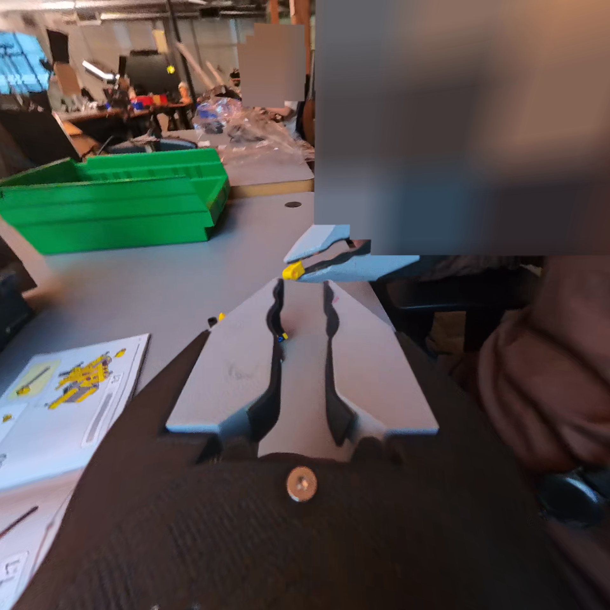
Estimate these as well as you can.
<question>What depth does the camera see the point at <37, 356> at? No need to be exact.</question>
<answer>About 24 centimetres from the camera.</answer>
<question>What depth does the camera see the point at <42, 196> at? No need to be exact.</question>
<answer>About 34 centimetres from the camera.</answer>
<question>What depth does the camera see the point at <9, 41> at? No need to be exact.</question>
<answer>About 378 centimetres from the camera.</answer>
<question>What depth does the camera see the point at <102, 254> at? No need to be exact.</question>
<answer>About 40 centimetres from the camera.</answer>
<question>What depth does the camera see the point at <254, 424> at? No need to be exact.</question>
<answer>About 7 centimetres from the camera.</answer>
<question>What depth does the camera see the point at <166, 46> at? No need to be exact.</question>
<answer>About 490 centimetres from the camera.</answer>
